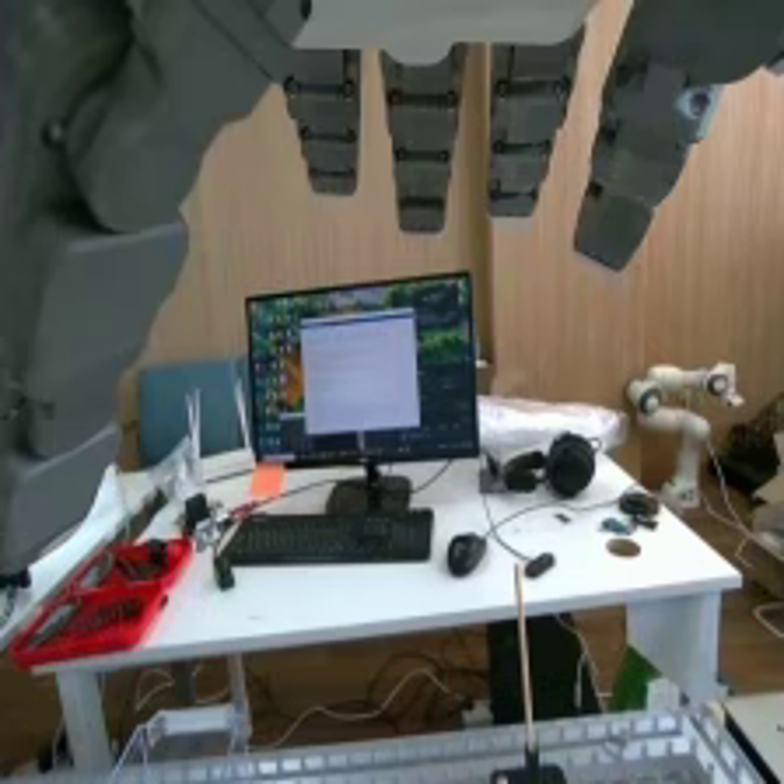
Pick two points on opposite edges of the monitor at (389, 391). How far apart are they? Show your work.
Real size ≈ 53.1 cm
Endpoints: (255, 399), (475, 387)
Apparent size = √((475 - 255)² + (399 - 387)²) = 220 px
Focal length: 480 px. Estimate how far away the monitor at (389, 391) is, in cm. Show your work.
Depth = focal length × real size / apparent size = 480 × 53.1 / 220 = 115.9 cm
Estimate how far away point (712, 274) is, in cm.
267.6
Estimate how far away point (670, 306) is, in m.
2.68
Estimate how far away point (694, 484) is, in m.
2.60
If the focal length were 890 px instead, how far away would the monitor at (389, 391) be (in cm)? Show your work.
Depth = focal length × real size / apparent size = 890 × 53.1 / 220 = 214.8 cm
